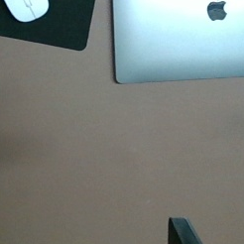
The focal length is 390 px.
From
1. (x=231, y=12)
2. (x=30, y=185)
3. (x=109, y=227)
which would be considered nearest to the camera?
(x=231, y=12)

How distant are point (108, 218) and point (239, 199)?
218 millimetres

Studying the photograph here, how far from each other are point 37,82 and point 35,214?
217 mm

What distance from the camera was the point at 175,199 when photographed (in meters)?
0.655

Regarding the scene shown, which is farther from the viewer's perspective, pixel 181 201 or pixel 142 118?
pixel 181 201

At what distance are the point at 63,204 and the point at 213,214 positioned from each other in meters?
0.249

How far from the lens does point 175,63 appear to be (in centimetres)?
58.4

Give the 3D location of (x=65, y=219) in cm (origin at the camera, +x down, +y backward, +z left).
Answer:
(15.8, -63.9, 9.3)

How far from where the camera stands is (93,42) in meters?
0.562

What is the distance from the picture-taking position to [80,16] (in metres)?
0.549

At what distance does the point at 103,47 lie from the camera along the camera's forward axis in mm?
567

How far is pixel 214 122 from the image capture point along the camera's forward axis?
0.626 m

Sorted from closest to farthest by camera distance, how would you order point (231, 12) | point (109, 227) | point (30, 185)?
point (231, 12), point (30, 185), point (109, 227)

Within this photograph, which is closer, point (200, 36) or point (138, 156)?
point (200, 36)

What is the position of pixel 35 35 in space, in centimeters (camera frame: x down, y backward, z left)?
(-12.7, -54.7, 12.7)

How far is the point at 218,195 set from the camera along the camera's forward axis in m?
0.664

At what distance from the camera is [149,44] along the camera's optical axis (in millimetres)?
570

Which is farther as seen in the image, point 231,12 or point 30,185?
point 30,185

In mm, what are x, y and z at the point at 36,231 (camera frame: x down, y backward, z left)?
(178, -637, 141)

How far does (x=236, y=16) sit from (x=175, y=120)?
0.182 meters

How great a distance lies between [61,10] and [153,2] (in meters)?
0.135

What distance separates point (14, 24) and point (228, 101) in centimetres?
34.9

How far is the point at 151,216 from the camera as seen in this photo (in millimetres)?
658
